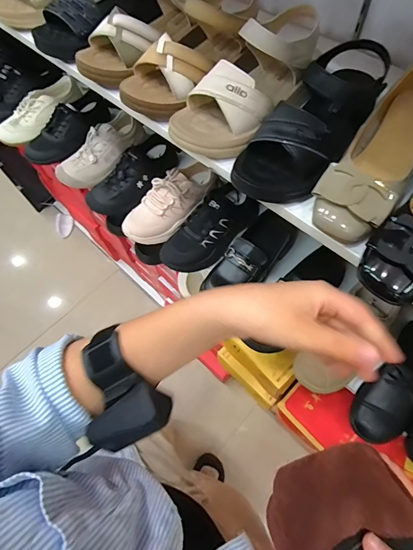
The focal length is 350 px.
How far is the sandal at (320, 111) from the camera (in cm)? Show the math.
Opposite edges: (380, 43), (254, 198)
Real size ≈ 22.8 cm
Apparent size = √((380 - 254)² + (198 - 43)²) = 200 px
Distance = focal length × real size / apparent size = 350 × 22.8 / 200 = 39.9 cm
